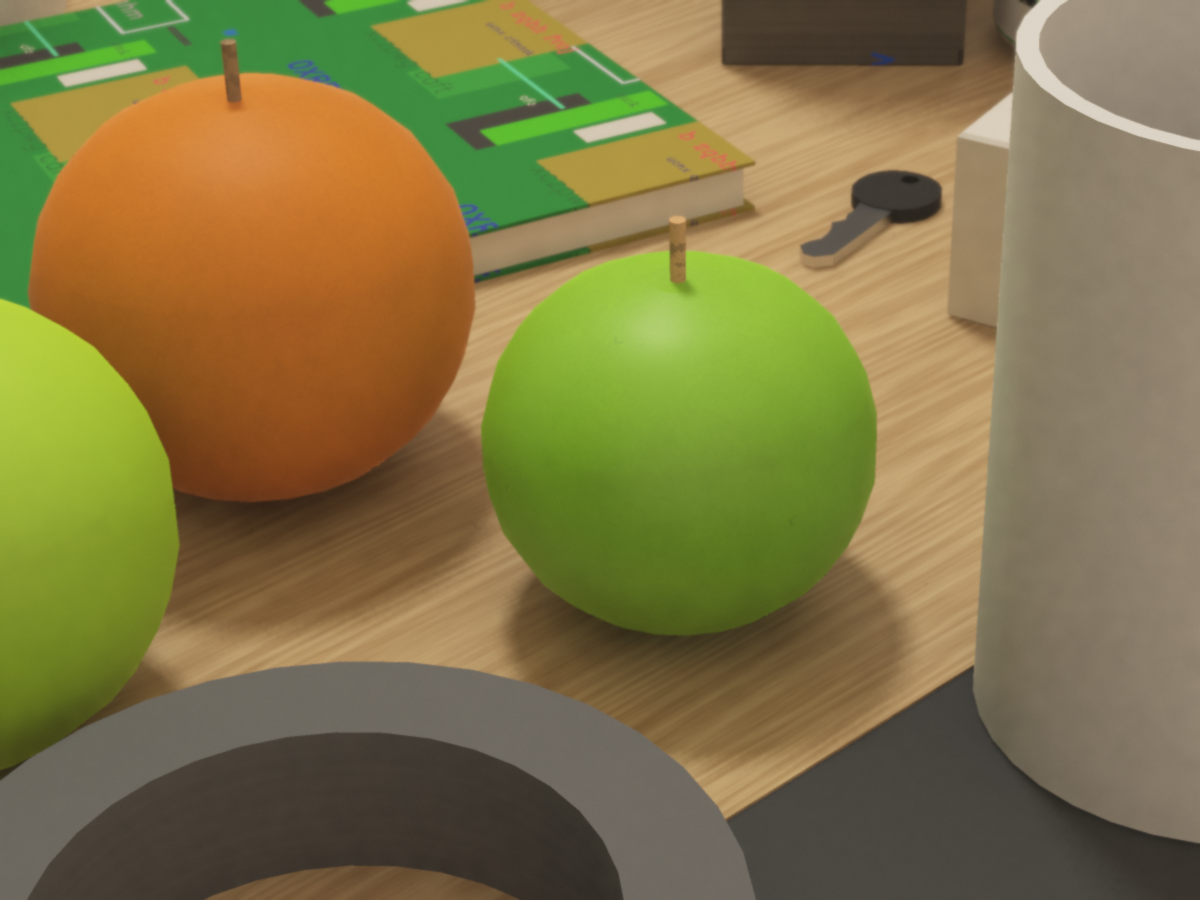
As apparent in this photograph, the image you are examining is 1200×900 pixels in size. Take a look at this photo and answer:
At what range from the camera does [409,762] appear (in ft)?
1.13

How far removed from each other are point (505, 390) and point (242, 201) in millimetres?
54

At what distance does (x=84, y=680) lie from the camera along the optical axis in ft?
1.16

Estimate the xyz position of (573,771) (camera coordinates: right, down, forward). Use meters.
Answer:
(-0.004, 0.043, 0.335)

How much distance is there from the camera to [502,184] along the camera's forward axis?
520mm

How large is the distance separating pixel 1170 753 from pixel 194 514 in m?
0.18

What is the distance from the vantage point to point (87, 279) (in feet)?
1.32

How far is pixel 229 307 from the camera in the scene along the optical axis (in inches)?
15.55

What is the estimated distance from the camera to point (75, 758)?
0.34 meters

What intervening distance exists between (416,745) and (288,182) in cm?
10.4

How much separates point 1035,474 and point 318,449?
125 mm

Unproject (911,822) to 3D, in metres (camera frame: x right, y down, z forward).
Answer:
(0.045, 0.054, 0.362)

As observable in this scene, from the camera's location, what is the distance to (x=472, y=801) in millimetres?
345

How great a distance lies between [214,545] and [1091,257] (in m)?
0.17

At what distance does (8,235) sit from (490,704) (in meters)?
0.20

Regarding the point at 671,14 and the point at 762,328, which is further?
the point at 671,14

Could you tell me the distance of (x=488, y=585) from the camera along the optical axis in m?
0.41

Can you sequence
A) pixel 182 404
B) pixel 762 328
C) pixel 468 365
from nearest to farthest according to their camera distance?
pixel 762 328 < pixel 182 404 < pixel 468 365

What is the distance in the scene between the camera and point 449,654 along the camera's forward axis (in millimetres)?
399

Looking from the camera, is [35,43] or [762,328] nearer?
[762,328]

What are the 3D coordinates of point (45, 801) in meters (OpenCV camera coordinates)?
(-0.074, 0.047, 0.332)

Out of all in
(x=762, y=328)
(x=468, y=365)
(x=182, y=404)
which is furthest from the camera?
(x=468, y=365)

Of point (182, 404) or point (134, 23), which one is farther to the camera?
point (134, 23)
